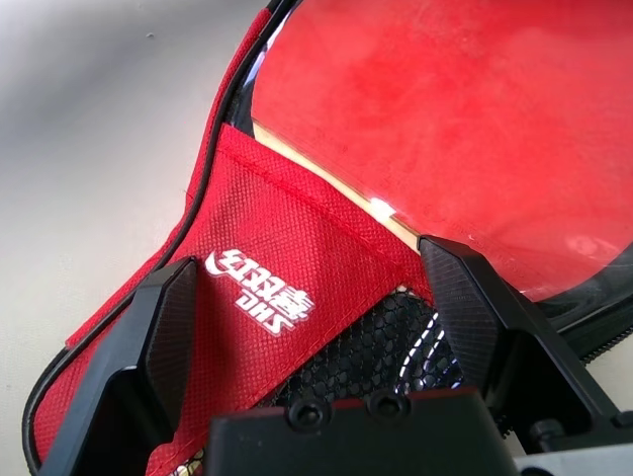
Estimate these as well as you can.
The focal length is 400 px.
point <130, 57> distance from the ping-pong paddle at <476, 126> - 15.5 centimeters
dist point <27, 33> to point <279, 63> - 12.4 centimeters
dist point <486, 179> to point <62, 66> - 19.3 centimeters
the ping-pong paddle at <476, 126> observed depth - 15.8 centimeters
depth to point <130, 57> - 17.9 centimeters
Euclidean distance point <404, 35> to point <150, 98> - 11.6 centimeters
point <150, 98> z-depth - 17.3 centimeters
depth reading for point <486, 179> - 15.0 centimeters
